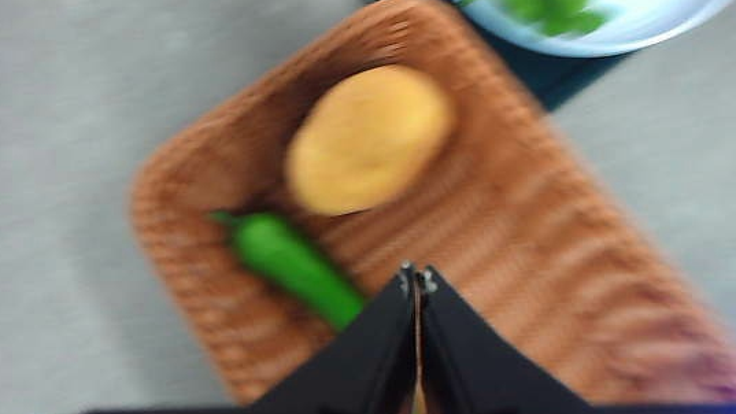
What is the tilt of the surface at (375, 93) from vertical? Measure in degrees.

80°

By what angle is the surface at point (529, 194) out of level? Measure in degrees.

64°

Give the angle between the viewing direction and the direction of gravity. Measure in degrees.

14°

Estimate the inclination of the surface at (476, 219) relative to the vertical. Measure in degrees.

89°

